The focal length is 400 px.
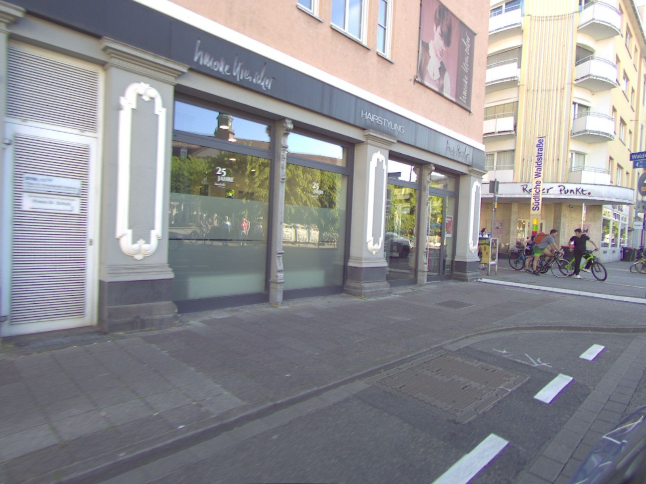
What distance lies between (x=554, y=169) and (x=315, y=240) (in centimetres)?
2313

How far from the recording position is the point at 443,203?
11.3 meters

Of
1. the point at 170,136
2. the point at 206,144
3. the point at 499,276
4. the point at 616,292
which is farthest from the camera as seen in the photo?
the point at 499,276

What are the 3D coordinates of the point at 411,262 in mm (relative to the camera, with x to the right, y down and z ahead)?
(2272, 520, 10575)

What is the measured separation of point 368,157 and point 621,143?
28176 millimetres

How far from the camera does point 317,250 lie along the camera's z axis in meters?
7.57

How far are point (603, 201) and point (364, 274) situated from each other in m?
24.1

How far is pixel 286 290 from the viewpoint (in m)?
7.01

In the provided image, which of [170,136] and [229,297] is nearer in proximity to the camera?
[170,136]

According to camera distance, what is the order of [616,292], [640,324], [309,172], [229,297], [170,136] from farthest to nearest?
[616,292] → [309,172] → [640,324] → [229,297] → [170,136]

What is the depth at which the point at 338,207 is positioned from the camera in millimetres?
8385

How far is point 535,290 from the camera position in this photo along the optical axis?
1069 centimetres

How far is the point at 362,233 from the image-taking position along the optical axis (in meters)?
8.22

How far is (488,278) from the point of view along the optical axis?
1240 centimetres

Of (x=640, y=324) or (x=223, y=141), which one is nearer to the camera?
(x=223, y=141)

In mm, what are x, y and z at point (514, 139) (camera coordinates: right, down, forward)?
(11968, -6182, 26084)

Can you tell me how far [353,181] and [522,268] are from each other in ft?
38.4

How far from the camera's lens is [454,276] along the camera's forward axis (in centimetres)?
1196

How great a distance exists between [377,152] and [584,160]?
24595 millimetres

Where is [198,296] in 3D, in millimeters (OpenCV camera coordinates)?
(-1865, 788, 5902)

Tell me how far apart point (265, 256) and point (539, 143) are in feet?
62.4

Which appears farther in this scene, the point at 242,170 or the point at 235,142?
the point at 242,170

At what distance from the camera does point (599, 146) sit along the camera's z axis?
26426mm
